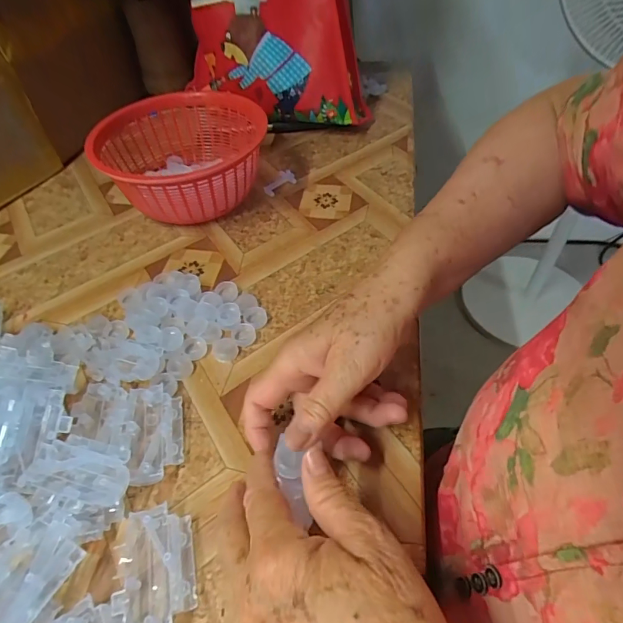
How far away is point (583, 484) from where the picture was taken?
207mm

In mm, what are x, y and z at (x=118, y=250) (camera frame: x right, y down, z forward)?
(-213, -67, 476)

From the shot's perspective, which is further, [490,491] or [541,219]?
[541,219]

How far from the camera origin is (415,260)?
0.914 feet

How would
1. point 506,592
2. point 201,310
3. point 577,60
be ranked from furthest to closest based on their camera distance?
1. point 577,60
2. point 201,310
3. point 506,592

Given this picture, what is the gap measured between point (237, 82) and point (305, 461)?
0.597 m

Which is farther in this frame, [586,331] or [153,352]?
[153,352]

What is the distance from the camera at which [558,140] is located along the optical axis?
0.301 metres

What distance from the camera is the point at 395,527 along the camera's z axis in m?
0.273

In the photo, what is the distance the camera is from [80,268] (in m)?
0.456

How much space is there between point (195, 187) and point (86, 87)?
395 millimetres

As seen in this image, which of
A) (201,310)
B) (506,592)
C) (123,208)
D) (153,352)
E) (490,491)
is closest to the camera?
(506,592)

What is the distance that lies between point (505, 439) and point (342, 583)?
0.441 ft

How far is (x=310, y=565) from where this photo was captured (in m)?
0.182

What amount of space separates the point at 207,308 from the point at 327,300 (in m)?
0.109

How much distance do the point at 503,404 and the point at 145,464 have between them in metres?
0.240

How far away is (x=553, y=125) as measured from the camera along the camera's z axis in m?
0.307

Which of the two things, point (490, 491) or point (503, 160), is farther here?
point (503, 160)

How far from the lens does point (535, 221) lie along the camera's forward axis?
1.078ft

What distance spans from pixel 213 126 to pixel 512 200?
17.01 inches

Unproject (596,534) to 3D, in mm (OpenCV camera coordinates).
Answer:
(128, 100, 194)

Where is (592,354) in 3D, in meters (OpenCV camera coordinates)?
(0.149, 0.023, 0.228)

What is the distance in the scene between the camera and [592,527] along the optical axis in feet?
0.644
